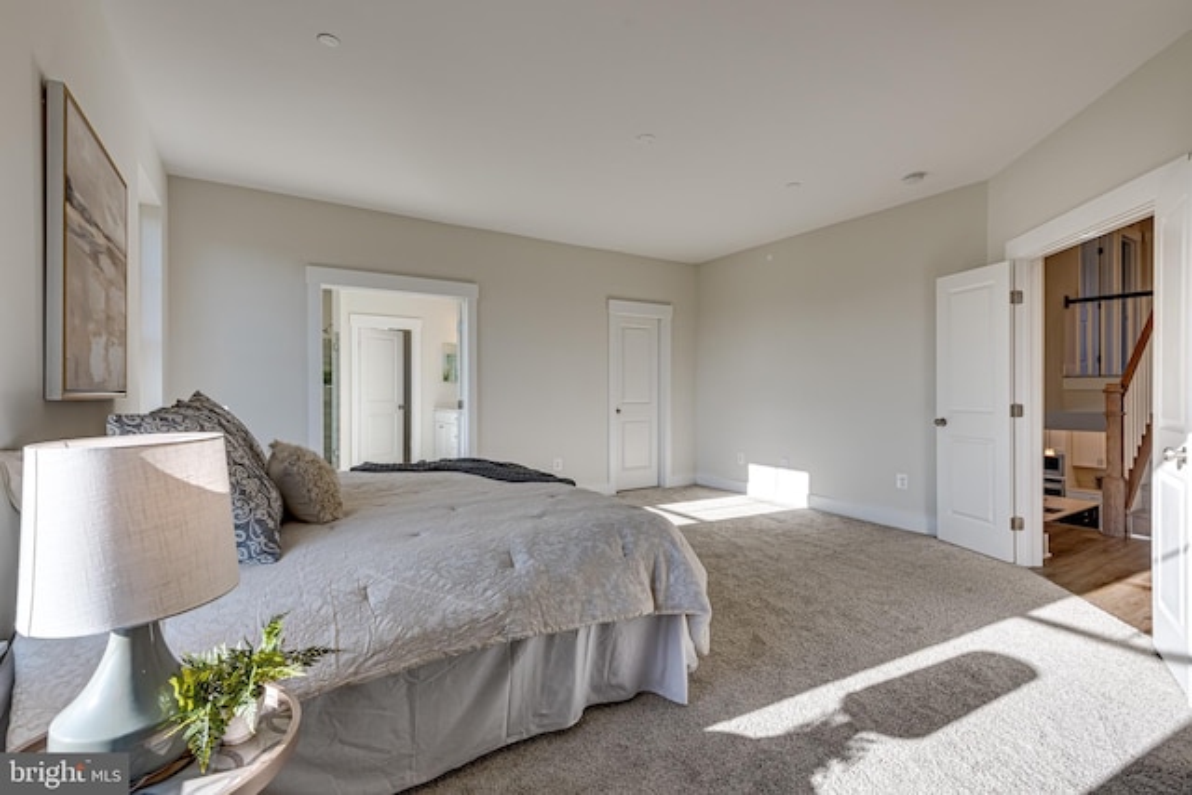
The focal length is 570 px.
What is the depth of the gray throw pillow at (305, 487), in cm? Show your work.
Edge pixels: (284, 441), (323, 524)
Real size ≈ 31.5 cm
Size in pixels = sqrt((323 - 284)^2 + (524 - 441)^2) = 92 px
Distance = focal length * real size / size in pixels = 570 * 31.5 / 92 = 195.2 cm
